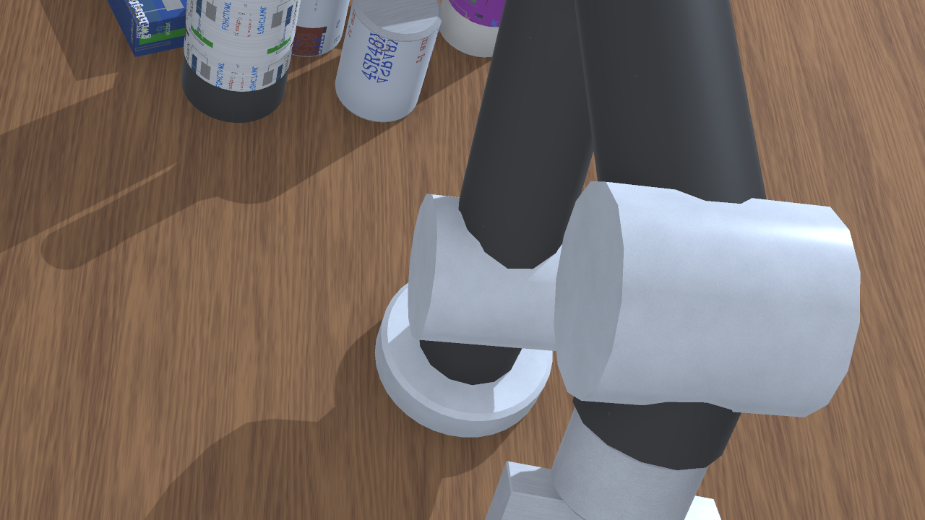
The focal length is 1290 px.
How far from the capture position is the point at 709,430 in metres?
0.595

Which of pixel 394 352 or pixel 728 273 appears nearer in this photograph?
pixel 728 273

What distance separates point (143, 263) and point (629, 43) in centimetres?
50.0

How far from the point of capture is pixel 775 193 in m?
1.177

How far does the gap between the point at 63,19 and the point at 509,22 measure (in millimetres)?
497

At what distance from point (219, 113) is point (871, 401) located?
59.2cm

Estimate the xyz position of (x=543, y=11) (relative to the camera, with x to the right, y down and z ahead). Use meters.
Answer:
(0.047, -0.145, 0.752)

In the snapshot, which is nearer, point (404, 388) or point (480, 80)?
point (404, 388)

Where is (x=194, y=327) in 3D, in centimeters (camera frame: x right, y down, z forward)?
(-20.1, 5.1, 96.5)

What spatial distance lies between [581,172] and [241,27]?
0.319m

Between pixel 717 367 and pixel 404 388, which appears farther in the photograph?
pixel 404 388

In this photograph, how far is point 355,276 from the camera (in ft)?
3.356

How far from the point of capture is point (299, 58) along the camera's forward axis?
113.8 cm

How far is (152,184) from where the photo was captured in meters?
1.028

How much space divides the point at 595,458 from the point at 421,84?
1.831 ft

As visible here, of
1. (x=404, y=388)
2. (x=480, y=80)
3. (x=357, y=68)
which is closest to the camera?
(x=404, y=388)

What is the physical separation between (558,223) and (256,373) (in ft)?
0.876

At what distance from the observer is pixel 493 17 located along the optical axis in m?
1.148

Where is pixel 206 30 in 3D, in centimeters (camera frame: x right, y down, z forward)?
(-20.0, -17.9, 100.3)

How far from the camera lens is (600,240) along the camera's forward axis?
57.7 cm

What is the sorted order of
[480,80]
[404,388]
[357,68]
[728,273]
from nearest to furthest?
1. [728,273]
2. [404,388]
3. [357,68]
4. [480,80]

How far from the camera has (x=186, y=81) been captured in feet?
3.515

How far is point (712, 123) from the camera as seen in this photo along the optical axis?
0.598 metres
